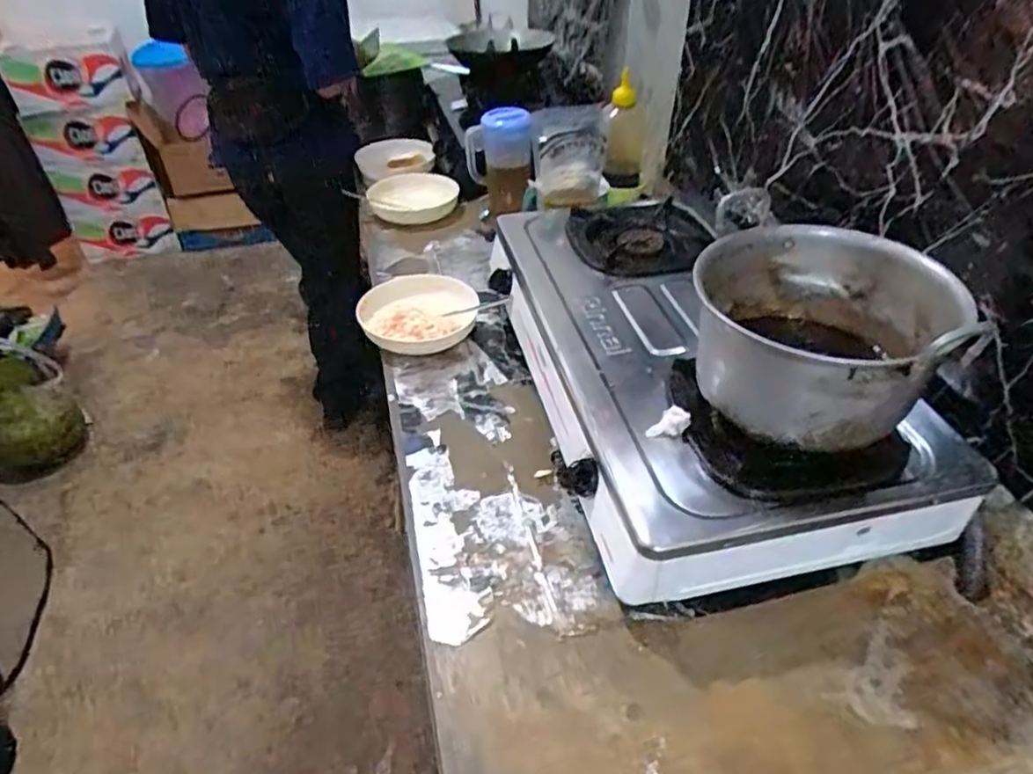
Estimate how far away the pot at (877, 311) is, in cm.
63.2
